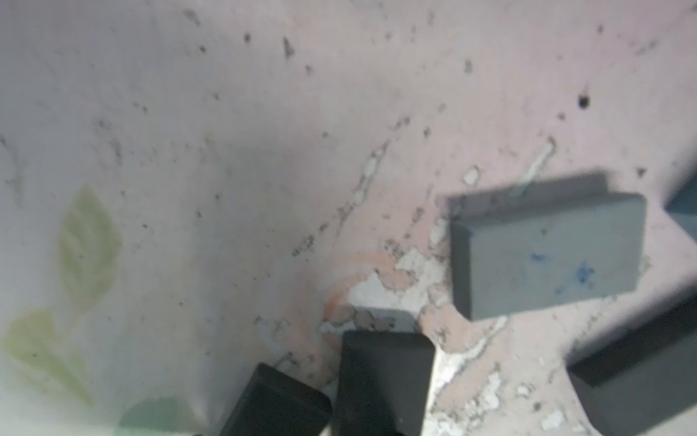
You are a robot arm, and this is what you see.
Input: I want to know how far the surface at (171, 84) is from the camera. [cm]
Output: 7.4 cm
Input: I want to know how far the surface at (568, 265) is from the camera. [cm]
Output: 9.2 cm
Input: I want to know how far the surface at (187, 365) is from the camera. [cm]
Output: 8.5 cm
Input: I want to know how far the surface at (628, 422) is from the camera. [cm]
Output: 10.5 cm
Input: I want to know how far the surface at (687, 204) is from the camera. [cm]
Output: 10.3 cm
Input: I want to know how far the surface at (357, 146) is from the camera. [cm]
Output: 8.5 cm
